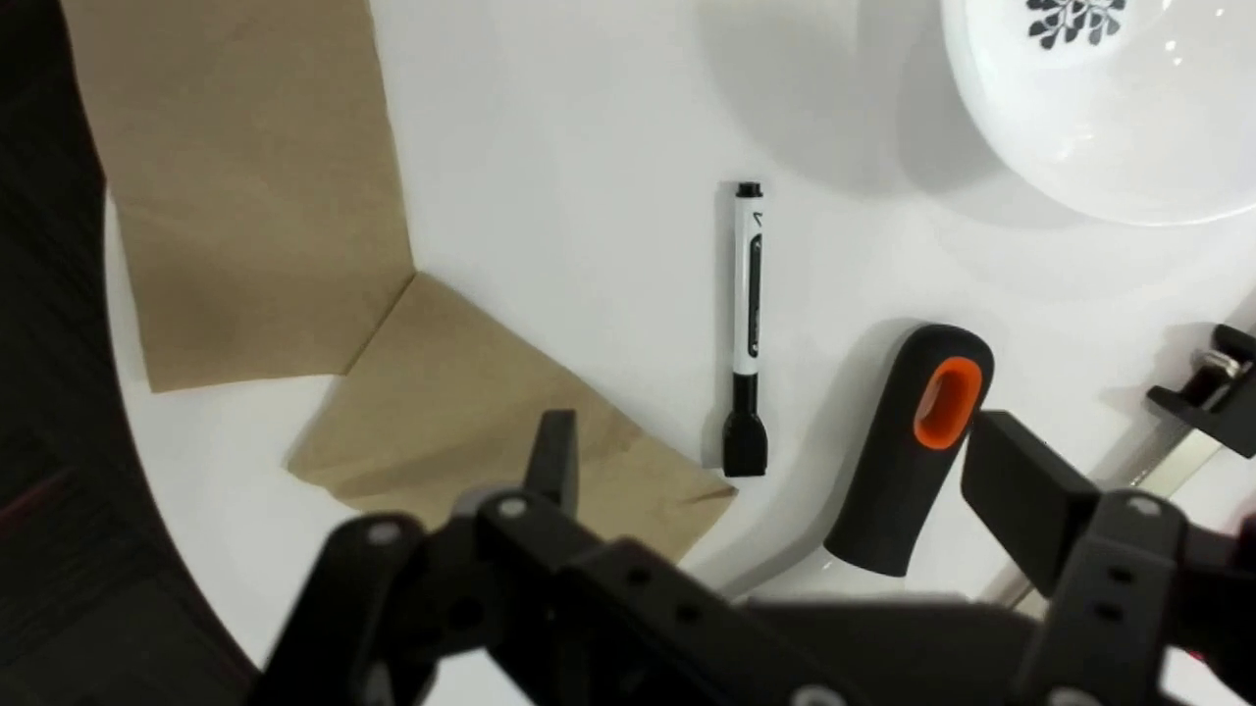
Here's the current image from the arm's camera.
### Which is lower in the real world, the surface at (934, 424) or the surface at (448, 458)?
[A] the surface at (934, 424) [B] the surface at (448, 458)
[B]

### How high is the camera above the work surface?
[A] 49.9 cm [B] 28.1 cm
[B]

